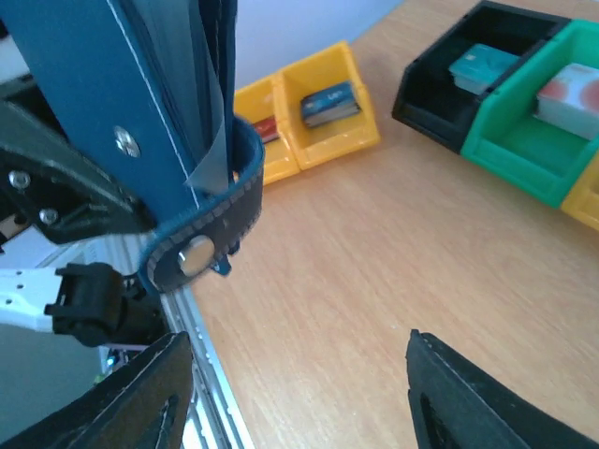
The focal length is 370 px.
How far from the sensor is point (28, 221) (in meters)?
0.179

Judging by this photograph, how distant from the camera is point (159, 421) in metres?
0.080

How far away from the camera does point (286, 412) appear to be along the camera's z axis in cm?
39.9

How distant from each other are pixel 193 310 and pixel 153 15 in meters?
0.495

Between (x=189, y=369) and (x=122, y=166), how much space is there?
0.232 ft

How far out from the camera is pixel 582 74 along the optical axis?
15.87 inches

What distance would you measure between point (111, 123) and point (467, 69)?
510 millimetres

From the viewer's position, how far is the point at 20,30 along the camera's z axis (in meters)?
0.104

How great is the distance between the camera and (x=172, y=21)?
75 mm

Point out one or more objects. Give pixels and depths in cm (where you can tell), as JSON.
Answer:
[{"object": "whitish card", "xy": [571, 96], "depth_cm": 39.7}, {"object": "green bin", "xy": [510, 154], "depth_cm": 39.0}, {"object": "black bin", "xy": [426, 98], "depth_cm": 51.6}, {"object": "teal card", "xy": [480, 65], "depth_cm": 48.4}, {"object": "dark card", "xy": [328, 103], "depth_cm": 58.0}, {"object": "yellow bin", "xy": [346, 131]}]

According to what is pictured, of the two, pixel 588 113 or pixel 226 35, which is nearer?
pixel 226 35

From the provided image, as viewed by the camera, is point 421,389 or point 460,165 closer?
point 421,389

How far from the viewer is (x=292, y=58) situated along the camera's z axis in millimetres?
719

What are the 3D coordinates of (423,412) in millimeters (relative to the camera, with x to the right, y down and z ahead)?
(29, 44, 83)

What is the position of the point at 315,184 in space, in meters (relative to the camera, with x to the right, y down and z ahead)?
(0.028, -0.055, 0.544)

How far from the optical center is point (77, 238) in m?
0.172

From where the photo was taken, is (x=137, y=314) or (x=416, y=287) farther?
(x=137, y=314)

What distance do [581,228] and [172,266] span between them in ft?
1.362
